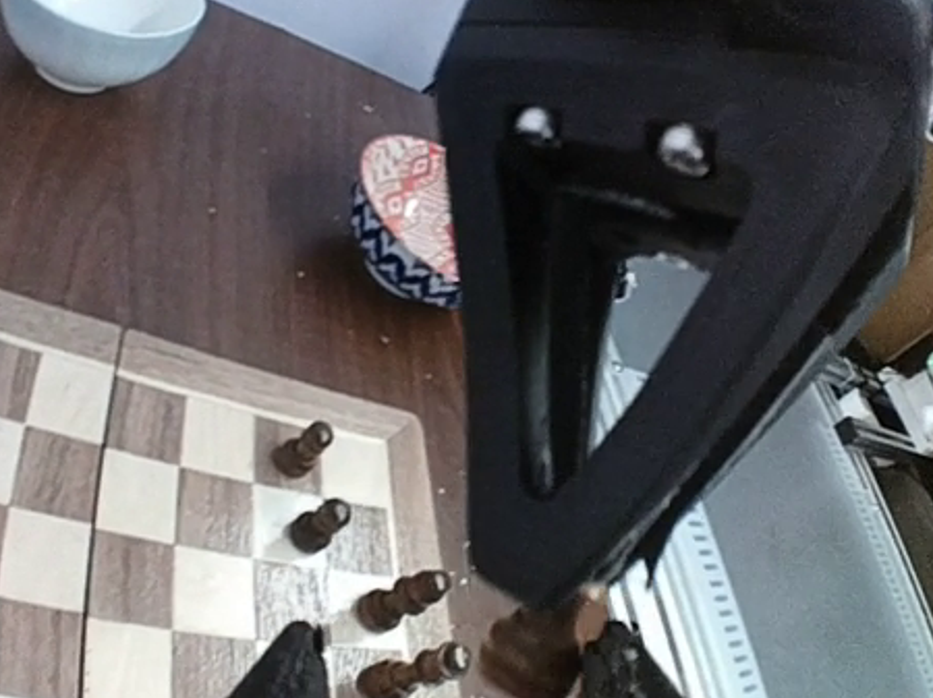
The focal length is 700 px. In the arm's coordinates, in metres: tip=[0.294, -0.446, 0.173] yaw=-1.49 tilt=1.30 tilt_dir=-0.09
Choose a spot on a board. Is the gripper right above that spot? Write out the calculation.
Board: pixel (81, 564)
Where the gripper would land: (455, 654)
Gap right in the image ≈ -0.051 m
Gap up in the image ≈ 0.047 m
Image right, in the arm's axes = (cos(yaw), sin(yaw)) = (cos(-1.49), sin(-1.49)) = (0.081, -0.997)
Image up, in the arm's axes = (-sin(yaw), cos(yaw)) = (0.997, 0.081)
Move = gap right · image right + gap up · image up = -0.051 · (0.081, -0.997) + 0.047 · (0.997, 0.081) = (0.043, 0.055) m
New position = tip + move = (0.294, -0.446) + (0.043, 0.055) = (0.337, -0.391) m
Distance to move = √(0.043² + 0.055²) = 0.070 m
Lined up (within 0.02 m)? 0.070 ≥ 0.02, so no
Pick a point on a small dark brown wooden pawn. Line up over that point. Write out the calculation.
Small dark brown wooden pawn: pixel (297, 454)
Where the gripper would land: (455, 654)
Gap right in the image ≈ 0.013 m (measured in the arm's xy plane; from this camera angle, the point appears left of the landing spot)
Gap up in the image ≈ 0.114 m
Image right, in the arm's axes = (cos(yaw), sin(yaw)) = (cos(-1.49), sin(-1.49)) = (0.081, -0.997)
Image up, in the arm's axes = (-sin(yaw), cos(yaw)) = (0.997, 0.081)
Move = gap right · image right + gap up · image up = 0.013 · (0.081, -0.997) + 0.114 · (0.997, 0.081) = (0.115, -0.004) m
New position = tip + move = (0.294, -0.446) + (0.115, -0.004) = (0.409, -0.450) m
Distance to move = √(0.115² + (-0.004)²) = 0.115 m
Lined up to begin with (within 0.02 m)? 0.115 ≥ 0.02, so no
